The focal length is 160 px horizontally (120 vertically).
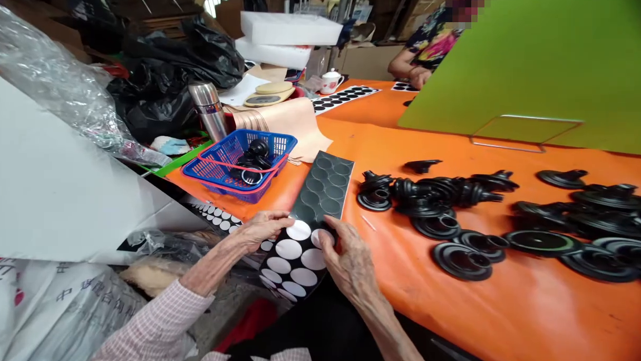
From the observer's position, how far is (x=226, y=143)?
363mm

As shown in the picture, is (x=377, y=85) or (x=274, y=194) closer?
(x=274, y=194)

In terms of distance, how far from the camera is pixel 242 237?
20.4 centimetres

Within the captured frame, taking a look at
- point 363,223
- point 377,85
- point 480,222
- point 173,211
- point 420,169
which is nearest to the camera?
point 363,223

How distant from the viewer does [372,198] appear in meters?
0.383

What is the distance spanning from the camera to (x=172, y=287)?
0.521ft

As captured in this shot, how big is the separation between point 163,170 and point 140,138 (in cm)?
14.0

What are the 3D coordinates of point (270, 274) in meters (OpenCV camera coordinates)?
(-0.089, 0.230, 0.288)

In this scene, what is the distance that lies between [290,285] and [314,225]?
153 millimetres

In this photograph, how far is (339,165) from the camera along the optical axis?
431mm

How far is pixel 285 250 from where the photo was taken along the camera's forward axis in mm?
278

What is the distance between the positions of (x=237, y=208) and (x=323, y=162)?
0.245 meters

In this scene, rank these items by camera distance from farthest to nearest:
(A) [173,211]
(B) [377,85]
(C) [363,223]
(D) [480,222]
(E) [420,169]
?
(B) [377,85]
(A) [173,211]
(E) [420,169]
(D) [480,222]
(C) [363,223]

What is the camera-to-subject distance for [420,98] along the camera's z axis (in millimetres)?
516

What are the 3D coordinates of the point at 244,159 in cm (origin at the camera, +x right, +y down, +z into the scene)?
(-19.8, -7.6, 40.3)

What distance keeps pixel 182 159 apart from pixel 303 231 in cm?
38.5

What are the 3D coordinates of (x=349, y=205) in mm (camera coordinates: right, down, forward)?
(56, 69, 382)

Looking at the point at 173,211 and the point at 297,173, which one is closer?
the point at 297,173

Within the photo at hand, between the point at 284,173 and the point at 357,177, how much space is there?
17.8 centimetres

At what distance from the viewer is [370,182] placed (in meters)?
0.394

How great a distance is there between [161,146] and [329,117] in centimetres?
58.3

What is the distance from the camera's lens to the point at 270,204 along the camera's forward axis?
0.340 metres
